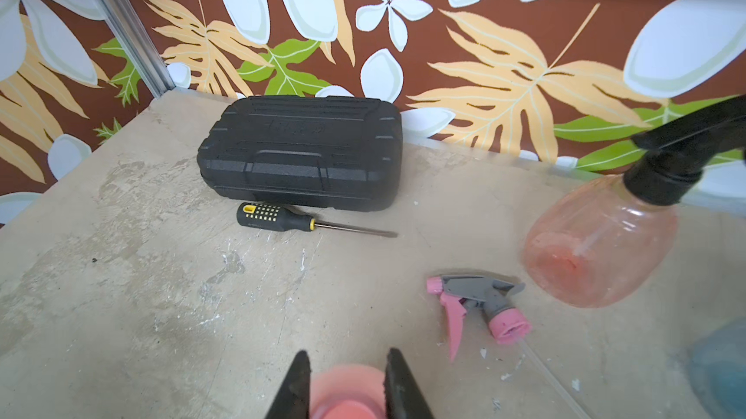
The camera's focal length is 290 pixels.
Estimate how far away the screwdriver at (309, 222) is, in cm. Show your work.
Real size ≈ 19.0 cm
Edge pixels: (237, 212), (397, 235)
Size in the image = √((397 − 237)² + (235 − 212)²) = 162 px
Distance from the camera = focal length × real size / size in the image = 290 × 19.0 / 162 = 34.0 cm
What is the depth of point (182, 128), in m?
0.50
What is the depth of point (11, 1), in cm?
40.7
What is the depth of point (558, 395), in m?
0.24
